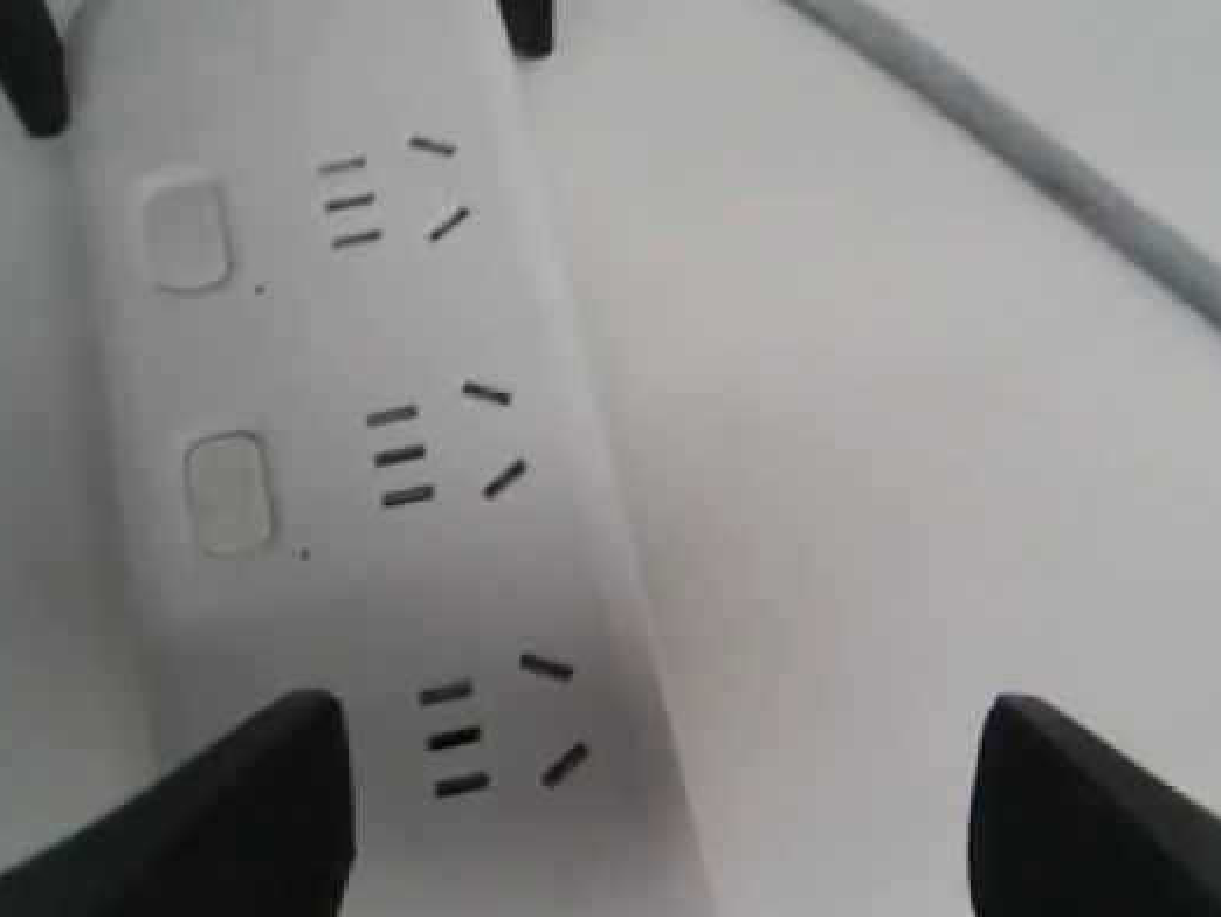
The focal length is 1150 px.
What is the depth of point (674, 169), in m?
0.208
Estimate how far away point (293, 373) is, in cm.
17.2
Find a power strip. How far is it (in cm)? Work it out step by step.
Location: (370, 497)
Edge pixels: (143, 632), (618, 514)
Size in the image = √((618 - 143)² + (632 - 514)²) = 489 px
True size ≈ 7.0 cm
Depth = focal length · true size / size in the image = 1150 · 7.0 / 489 = 16.5 cm
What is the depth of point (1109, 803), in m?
0.093
